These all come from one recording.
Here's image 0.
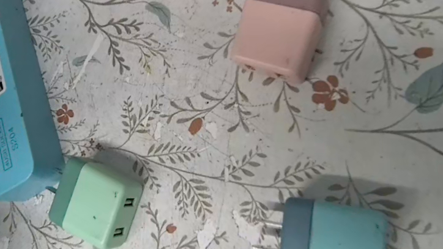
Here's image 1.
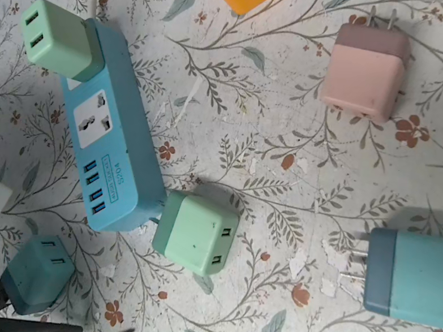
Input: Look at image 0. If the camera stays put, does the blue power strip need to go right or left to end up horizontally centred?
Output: Right.
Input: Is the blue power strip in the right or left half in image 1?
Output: Left.
